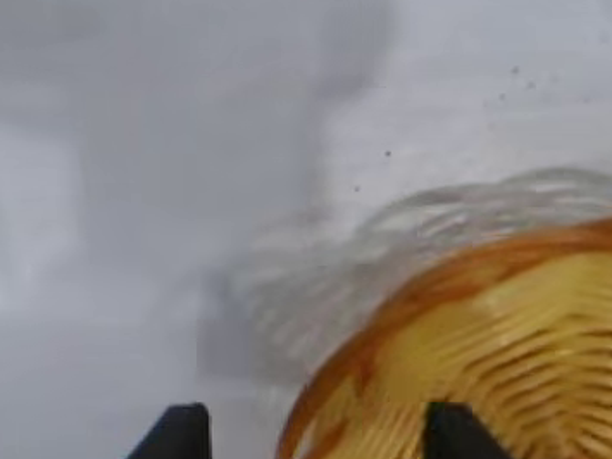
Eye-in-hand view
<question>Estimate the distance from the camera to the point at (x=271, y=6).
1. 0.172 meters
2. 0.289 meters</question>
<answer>1</answer>
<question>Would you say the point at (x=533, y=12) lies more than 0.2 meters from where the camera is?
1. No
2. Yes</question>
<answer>1</answer>
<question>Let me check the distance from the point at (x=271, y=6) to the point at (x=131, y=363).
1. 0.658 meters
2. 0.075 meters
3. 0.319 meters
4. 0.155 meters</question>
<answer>2</answer>
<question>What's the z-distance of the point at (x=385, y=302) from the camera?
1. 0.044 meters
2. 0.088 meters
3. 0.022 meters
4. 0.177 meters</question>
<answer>4</answer>
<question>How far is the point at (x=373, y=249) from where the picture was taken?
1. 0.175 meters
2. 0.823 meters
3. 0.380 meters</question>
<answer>1</answer>
